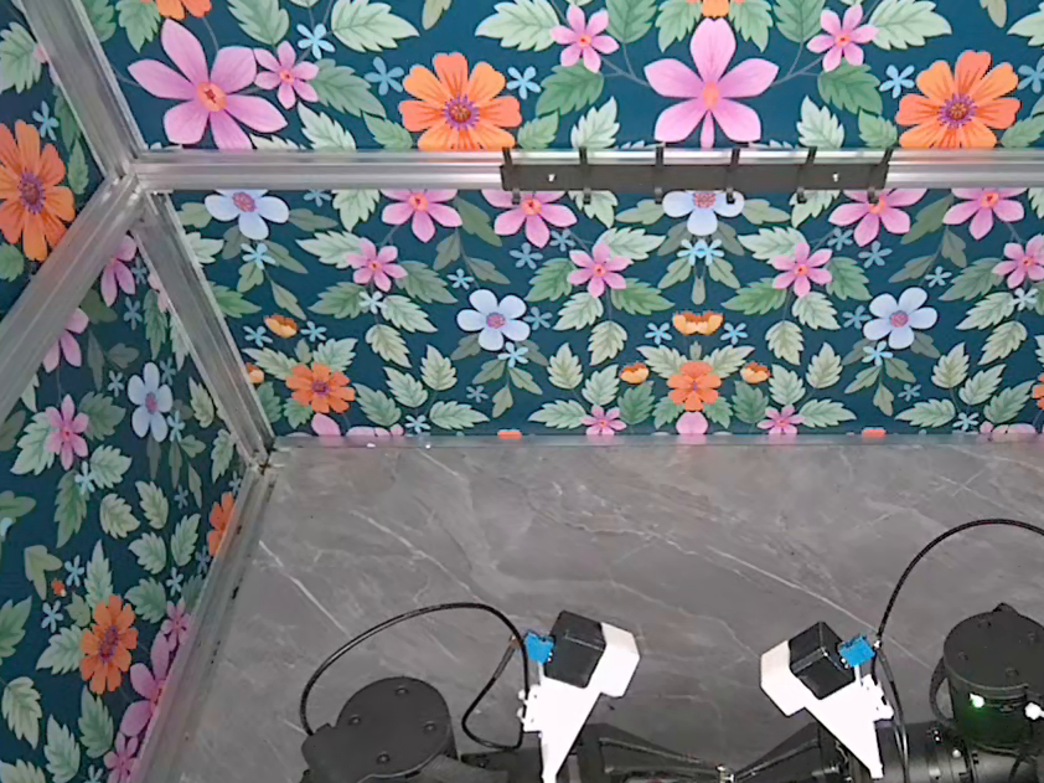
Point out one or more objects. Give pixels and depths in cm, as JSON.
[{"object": "black hook rail", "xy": [656, 173], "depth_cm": 93.9}]
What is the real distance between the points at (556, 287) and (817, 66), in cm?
38.0
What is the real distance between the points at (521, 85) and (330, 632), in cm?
62.6
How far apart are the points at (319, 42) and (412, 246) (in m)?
0.23
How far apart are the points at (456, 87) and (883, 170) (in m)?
0.44
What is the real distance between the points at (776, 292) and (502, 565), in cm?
46.8
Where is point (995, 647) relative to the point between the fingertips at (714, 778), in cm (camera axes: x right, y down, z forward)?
14.8, -8.8, -5.9
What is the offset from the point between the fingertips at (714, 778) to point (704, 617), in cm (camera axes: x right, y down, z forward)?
2.6, -4.8, 50.2
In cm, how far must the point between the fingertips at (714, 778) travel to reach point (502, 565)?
59.9
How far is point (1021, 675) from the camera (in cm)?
47.4
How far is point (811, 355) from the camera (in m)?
1.17
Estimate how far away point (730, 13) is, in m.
0.84
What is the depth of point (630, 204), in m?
1.00
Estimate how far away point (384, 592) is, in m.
1.08
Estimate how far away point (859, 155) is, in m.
0.98
